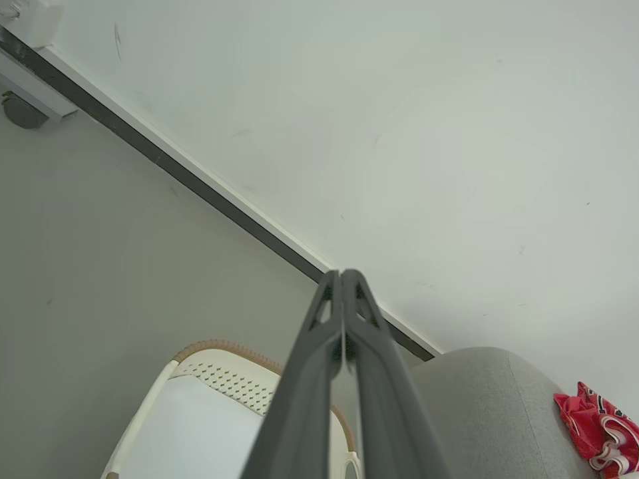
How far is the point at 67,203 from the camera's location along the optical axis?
54.9cm

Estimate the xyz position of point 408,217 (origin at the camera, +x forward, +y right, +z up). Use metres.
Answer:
(0.714, 0.199, 0.049)

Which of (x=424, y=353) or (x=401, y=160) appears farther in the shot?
(x=424, y=353)

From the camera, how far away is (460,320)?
871mm

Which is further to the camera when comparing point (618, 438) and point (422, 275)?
point (422, 275)

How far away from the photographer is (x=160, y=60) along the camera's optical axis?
0.606m

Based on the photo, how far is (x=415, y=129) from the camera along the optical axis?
60.8cm

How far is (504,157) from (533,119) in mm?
78

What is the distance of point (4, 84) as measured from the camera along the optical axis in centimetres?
52.1

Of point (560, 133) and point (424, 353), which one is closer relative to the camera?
point (560, 133)

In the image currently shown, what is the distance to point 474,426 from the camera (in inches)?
20.30

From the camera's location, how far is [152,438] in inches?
15.14

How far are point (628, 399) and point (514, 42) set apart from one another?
3.931 ft

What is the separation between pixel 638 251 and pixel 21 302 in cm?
114.1

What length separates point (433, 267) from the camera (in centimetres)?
78.0

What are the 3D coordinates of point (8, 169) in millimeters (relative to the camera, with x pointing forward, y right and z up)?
(514, -487, 111)

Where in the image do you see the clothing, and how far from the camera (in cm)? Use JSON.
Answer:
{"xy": [608, 432], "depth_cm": 45.8}

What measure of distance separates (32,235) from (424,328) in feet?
2.904
